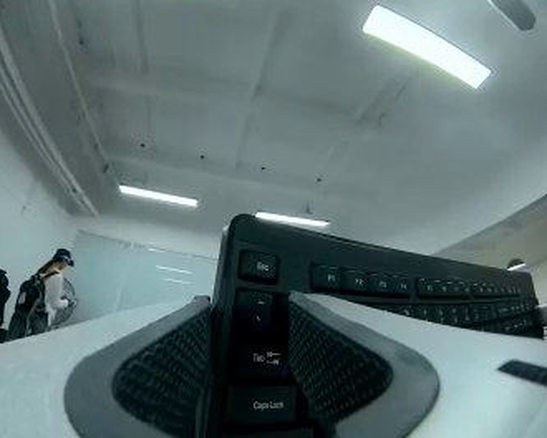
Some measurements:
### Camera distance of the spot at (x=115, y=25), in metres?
1.846

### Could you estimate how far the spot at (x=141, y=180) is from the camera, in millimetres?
4322

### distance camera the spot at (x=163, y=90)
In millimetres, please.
2575

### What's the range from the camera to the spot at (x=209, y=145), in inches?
146.8

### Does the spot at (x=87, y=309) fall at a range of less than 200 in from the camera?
yes

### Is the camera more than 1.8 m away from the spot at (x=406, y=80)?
yes

